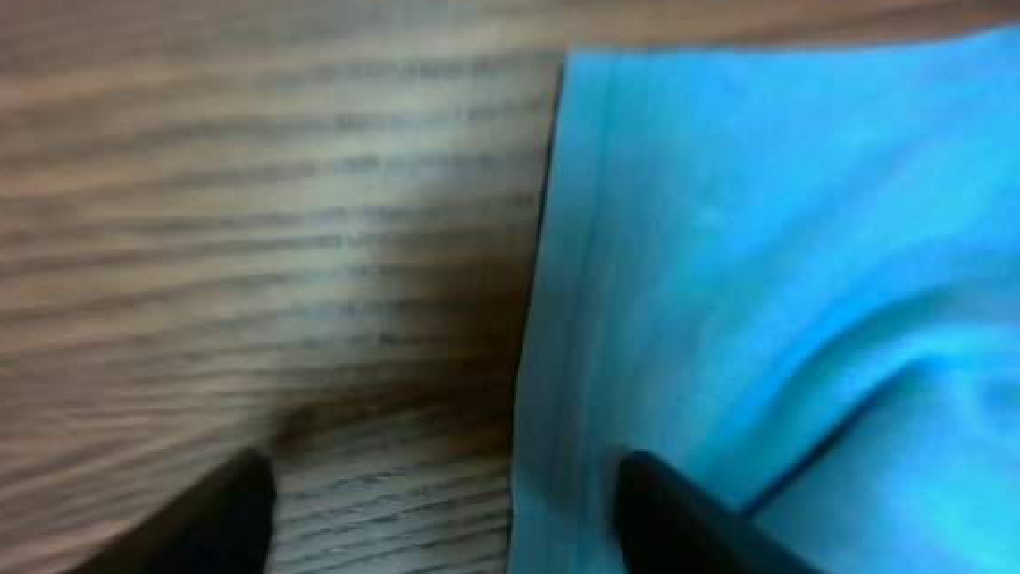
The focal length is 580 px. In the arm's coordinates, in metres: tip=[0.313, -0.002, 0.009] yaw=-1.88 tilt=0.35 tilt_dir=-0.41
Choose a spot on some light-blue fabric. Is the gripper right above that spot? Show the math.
Light-blue fabric: at (776, 294)
Spot straight below the gripper: (439, 435)
Error right in the picture ≈ 0.066 m
Error up in the picture ≈ 0.029 m
Picture right, in the arm's axes = (cos(yaw), sin(yaw)) = (cos(-1.88), sin(-1.88)) = (-0.304, -0.953)
Picture up, in the arm's axes = (-sin(yaw), cos(yaw)) = (0.953, -0.304)
Move = error right × picture right + error up × picture up = 0.066 × (-0.304, -0.953) + 0.029 × (0.953, -0.304) = (0.008, -0.072) m
New position = tip + move = (0.313, -0.002) + (0.008, -0.072) = (0.321, -0.074) m
Distance to move = √(0.008² + (-0.072)²) = 0.072 m
Lined up (within 0.02 m)? 0.072 ≥ 0.02, so no
